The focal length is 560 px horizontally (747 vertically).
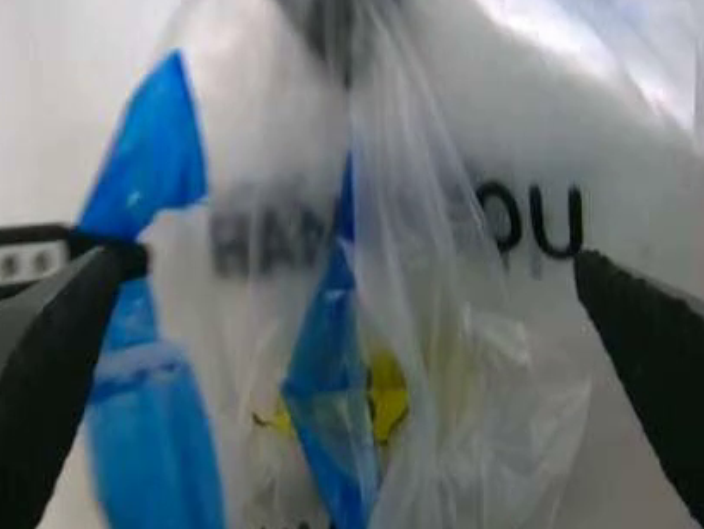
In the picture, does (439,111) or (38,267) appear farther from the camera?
(439,111)

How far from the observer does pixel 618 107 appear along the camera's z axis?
0.842 ft

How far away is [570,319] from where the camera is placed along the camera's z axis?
0.295 metres

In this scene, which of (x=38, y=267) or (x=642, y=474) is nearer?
(x=38, y=267)

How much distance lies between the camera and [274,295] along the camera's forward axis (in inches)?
13.25

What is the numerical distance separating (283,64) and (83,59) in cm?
22.0

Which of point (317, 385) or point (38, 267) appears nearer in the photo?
point (38, 267)

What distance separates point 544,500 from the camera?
325 mm

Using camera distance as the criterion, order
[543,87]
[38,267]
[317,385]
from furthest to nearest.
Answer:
[317,385], [543,87], [38,267]

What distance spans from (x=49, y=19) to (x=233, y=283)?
252 millimetres

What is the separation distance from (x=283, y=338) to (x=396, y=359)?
0.069 meters

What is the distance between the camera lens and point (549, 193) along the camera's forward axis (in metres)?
0.279

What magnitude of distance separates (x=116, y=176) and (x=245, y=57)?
0.133 meters

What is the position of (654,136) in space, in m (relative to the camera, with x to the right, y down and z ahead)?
(0.128, -0.041, 0.255)

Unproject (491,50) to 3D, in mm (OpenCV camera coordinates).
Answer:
(64, -75, 271)

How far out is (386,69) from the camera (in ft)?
0.965

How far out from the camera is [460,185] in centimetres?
29.6

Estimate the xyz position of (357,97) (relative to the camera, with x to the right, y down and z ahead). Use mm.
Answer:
(2, -67, 302)

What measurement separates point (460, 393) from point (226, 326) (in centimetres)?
14.6

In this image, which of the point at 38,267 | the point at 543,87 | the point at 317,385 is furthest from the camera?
the point at 317,385

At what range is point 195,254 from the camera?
1.136 feet

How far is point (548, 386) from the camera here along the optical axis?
12.15 inches

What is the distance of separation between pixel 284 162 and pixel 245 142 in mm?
26
